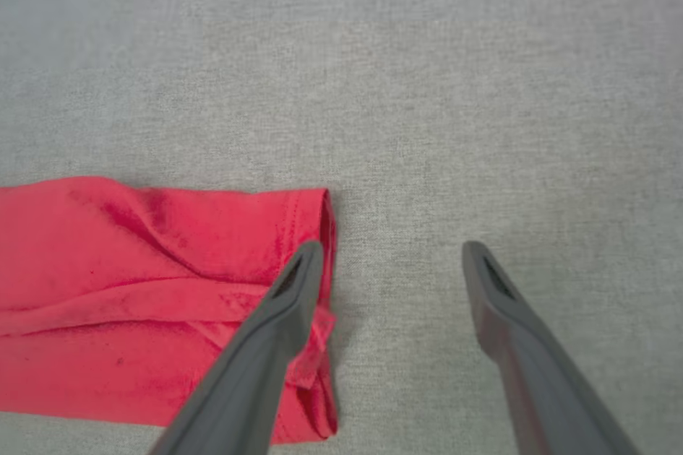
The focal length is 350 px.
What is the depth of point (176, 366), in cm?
17.5
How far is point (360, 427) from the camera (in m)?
0.164
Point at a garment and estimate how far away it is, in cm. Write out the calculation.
Position in the image: (100, 279)
Opposite edges: (125, 422), (137, 189)
Span in pixels = sqrt((137 - 125)^2 + (422 - 189)^2) = 233 px
Physical span ≈ 12.4 cm
Distance from the camera = focal length * physical span / span in pixels = 350 * 12.4 / 233 = 18.6 cm
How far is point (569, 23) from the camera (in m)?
0.174
